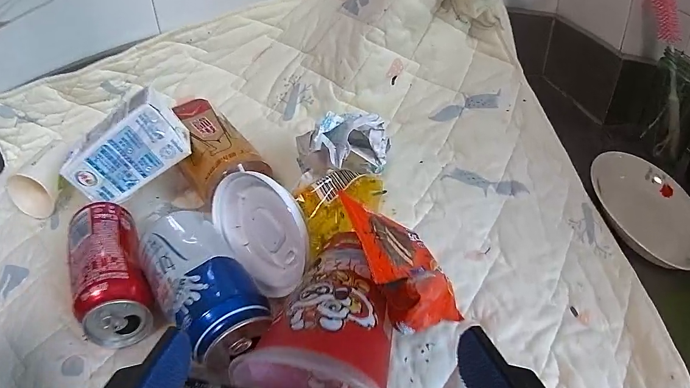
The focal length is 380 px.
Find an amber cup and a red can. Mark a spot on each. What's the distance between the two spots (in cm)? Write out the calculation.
Amber cup: pixel (217, 147), depth ~ 30.9 cm
Red can: pixel (105, 270), depth ~ 22.5 cm
Difference across the image ~ 11.4 cm
Depth difference = 30.9 - 22.5 = 8.4 cm
Straight-line distance = sqrt(difference across the image**2 + depth difference**2) = sqrt(11.4**2 + 8.4**2) = 14.2 cm
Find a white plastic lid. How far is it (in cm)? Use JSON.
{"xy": [260, 238], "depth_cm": 27.7}
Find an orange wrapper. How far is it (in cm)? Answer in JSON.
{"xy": [400, 266], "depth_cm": 21.0}
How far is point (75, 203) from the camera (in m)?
0.370
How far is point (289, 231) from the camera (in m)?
0.255
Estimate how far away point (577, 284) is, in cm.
26.0
